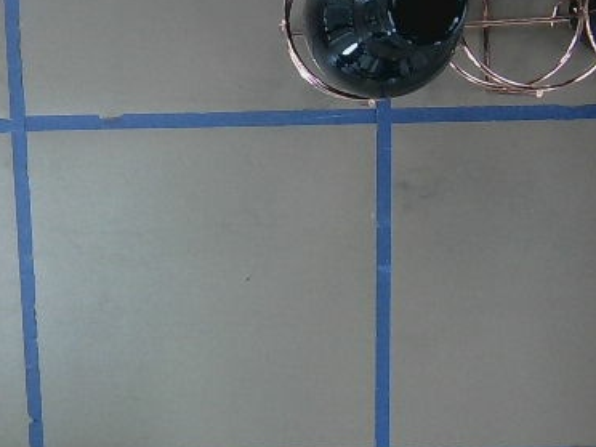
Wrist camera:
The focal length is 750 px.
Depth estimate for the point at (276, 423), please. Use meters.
The distance from the camera to the point at (276, 423) is 0.527 m.
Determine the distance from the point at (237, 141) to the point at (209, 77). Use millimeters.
Taking depth into account, the point at (237, 141) and the point at (209, 77) are 46 mm apart.
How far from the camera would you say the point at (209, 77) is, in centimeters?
The point at (209, 77) has a depth from the camera of 48.7 cm.
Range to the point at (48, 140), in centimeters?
From where the picture was taken, the point at (48, 140) is about 49.3 cm away.
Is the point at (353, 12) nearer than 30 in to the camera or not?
Yes
